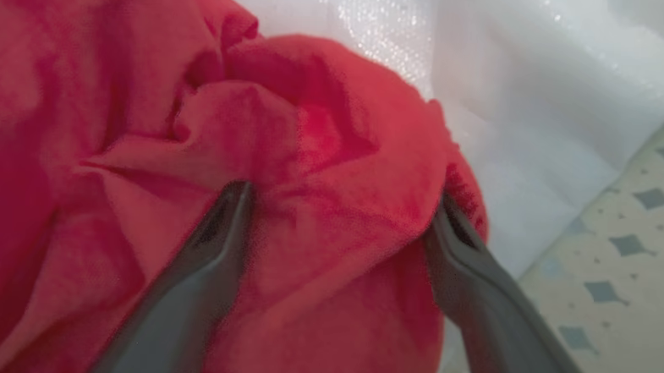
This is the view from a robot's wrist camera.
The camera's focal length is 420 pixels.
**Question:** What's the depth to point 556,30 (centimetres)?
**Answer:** approximately 10.4 centimetres

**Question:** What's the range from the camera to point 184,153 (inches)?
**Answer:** approximately 3.7 inches

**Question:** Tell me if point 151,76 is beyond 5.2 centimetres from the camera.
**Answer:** yes

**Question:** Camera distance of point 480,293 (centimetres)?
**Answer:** approximately 7.6 centimetres

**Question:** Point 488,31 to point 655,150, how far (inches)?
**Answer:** approximately 2.0 inches

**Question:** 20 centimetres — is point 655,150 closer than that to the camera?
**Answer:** yes

